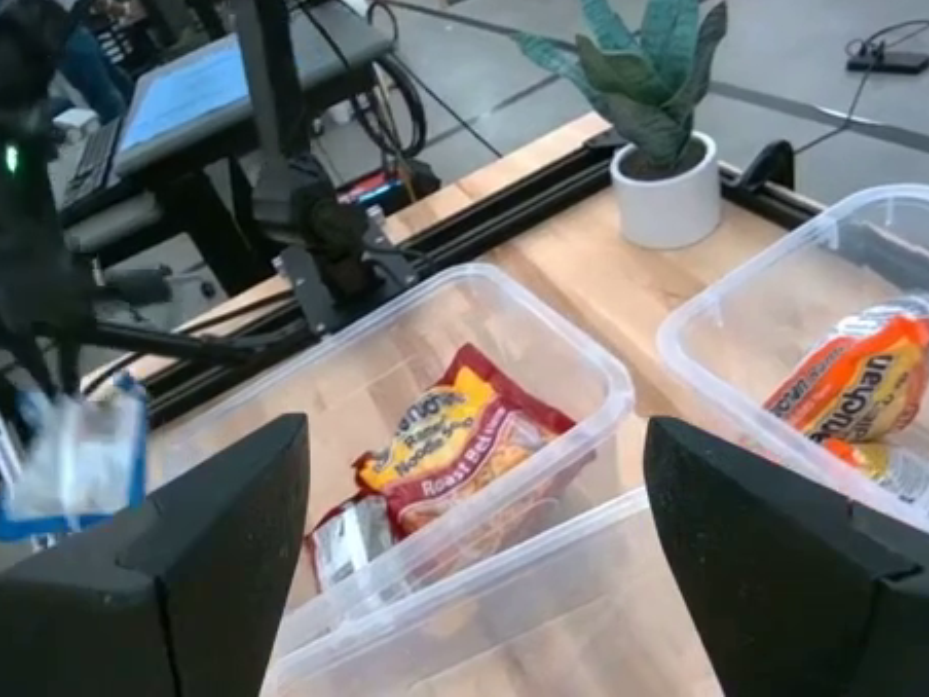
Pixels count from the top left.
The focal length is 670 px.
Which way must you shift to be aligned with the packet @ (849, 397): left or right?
right
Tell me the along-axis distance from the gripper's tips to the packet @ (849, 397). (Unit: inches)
9 inches
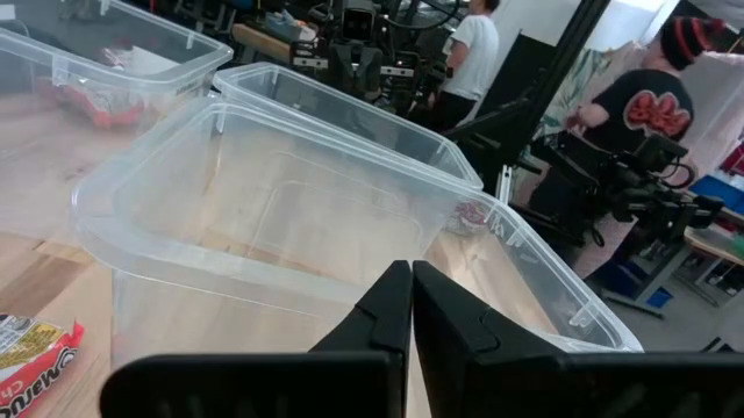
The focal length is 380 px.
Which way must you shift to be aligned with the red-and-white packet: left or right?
left
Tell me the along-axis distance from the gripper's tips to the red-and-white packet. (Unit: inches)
3 inches
